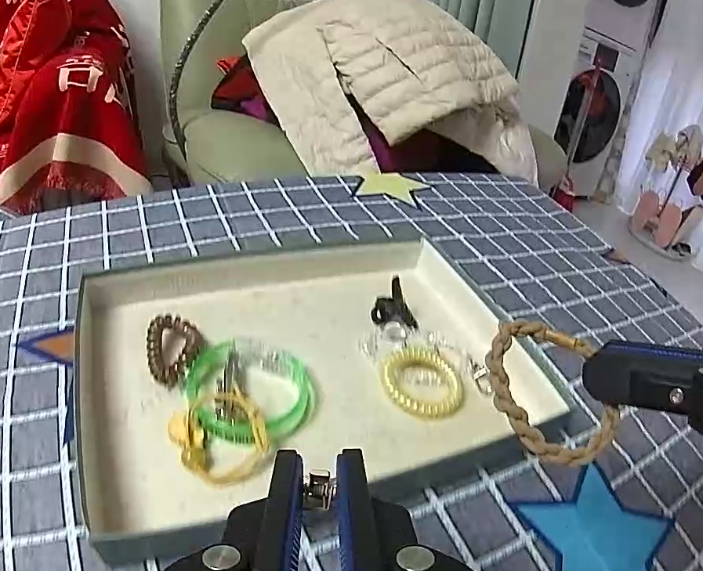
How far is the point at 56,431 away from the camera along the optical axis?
24.4 centimetres

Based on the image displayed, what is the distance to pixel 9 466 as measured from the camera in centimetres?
21.6

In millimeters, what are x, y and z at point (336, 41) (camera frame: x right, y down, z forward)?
(-21, -454, 818)

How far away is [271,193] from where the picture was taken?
0.536 meters

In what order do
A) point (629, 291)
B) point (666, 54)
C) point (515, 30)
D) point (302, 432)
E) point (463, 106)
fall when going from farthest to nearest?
point (666, 54), point (515, 30), point (463, 106), point (629, 291), point (302, 432)

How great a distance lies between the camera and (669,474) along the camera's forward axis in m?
0.289

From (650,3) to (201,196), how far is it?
2.580m

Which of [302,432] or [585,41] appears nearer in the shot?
[302,432]

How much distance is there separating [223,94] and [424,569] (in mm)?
1111

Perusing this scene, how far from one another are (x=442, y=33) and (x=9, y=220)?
2.724ft

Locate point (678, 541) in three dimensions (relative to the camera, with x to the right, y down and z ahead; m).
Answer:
(0.229, 0.165, 0.240)

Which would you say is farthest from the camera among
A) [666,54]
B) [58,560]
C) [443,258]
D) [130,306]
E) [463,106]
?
[666,54]

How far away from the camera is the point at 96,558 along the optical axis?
0.188 meters

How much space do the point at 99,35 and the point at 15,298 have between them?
1.267m

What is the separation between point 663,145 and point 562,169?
4.451 feet

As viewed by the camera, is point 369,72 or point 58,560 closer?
point 58,560

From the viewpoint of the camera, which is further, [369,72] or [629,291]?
[369,72]

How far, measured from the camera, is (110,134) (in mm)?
844

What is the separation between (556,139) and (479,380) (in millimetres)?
1827

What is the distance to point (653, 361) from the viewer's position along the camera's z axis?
14.2cm

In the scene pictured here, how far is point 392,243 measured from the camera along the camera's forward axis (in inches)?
16.67

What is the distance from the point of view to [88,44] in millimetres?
1071

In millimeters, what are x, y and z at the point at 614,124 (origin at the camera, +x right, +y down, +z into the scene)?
(1356, -864, 2145)
